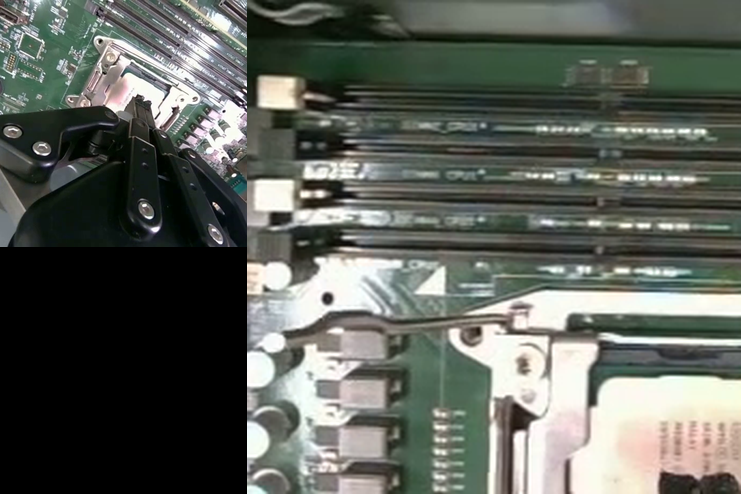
Prompt: How far away does the spot at x=325, y=28 sit from the point where this was shot? Use cm. A rough figure will do. Format: JSON
Response: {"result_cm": 19}

Prompt: distance camera the spot at x=551, y=127
Use cm. A rough figure will do. Format: JSON
Response: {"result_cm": 18}

Prompt: The spot at x=325, y=28 and the spot at x=542, y=307: distance? Use cm. A rough figure will do. Format: JSON
Response: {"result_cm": 8}

Prompt: Could you check if the spot at x=574, y=11 is closer to the camera than 20 centimeters? Format: JSON
Response: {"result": true}

Prompt: depth from camera for the spot at x=489, y=390
Use cm. A rough figure will do. Format: JSON
Response: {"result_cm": 19}

Prompt: From this vantage point, how far off is the spot at x=542, y=307? Use cm. A rough figure will do. Format: JSON
Response: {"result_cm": 19}

Prompt: How far is the spot at x=370, y=439 from me, looking through this camera? Use cm. A rough figure will do. Format: JSON
Response: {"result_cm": 19}

